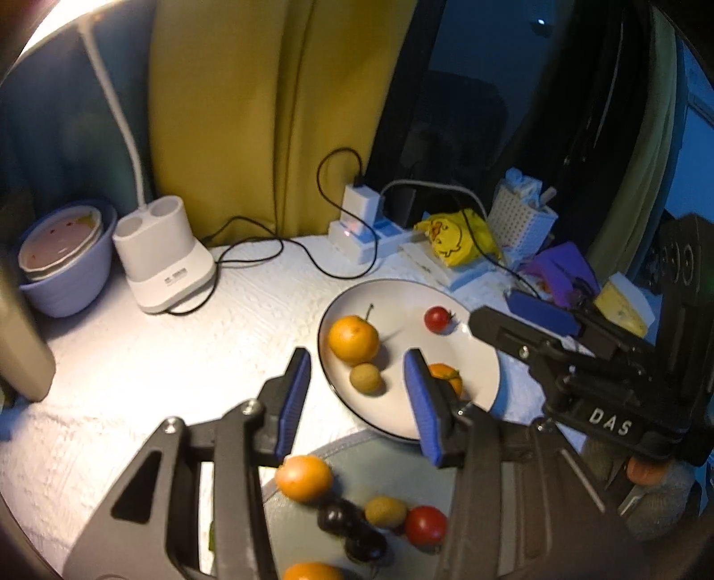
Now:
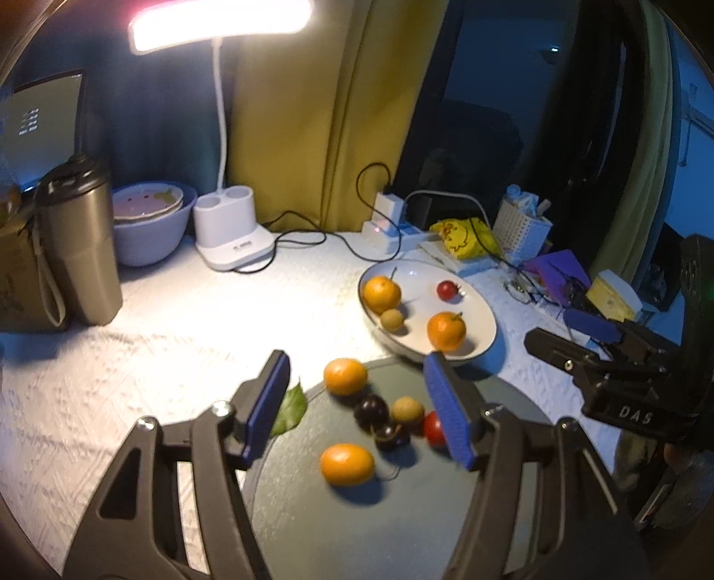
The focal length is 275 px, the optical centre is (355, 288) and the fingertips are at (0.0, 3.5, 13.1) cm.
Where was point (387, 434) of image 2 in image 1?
[360, 546]
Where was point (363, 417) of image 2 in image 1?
[329, 529]
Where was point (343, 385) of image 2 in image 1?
[303, 492]
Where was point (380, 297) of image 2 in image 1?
[352, 349]
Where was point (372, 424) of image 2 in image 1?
[341, 534]
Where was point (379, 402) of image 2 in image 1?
[348, 512]
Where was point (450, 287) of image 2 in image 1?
[441, 316]
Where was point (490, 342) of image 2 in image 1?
[493, 396]
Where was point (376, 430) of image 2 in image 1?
[346, 539]
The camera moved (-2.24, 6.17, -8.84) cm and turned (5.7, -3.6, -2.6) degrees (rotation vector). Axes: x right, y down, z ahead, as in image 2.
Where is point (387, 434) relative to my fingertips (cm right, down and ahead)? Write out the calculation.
In image 1: (360, 546)
Lens distortion: too large to triangulate
Depth by eye ≈ 18.2 cm
Right of the camera ≈ 2.4 cm
Down from the camera ≈ 10.8 cm
From the fingertips = (right, down, depth) - fingertips = (2.4, 10.8, 18.2) - (0.0, 3.5, 13.1) = (2.4, 7.3, 5.1) cm
Between the fingers? no
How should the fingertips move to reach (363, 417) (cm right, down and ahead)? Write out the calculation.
In image 1: (329, 529)
Lens distortion: too large to triangulate
Depth by eye ≈ 19.5 cm
Right of the camera ≈ 0.7 cm
Down from the camera ≈ 9.9 cm
From the fingertips = (right, down, depth) - fingertips = (0.7, 9.9, 19.5) - (0.0, 3.5, 13.1) = (0.7, 6.4, 6.4) cm
Between the fingers? no
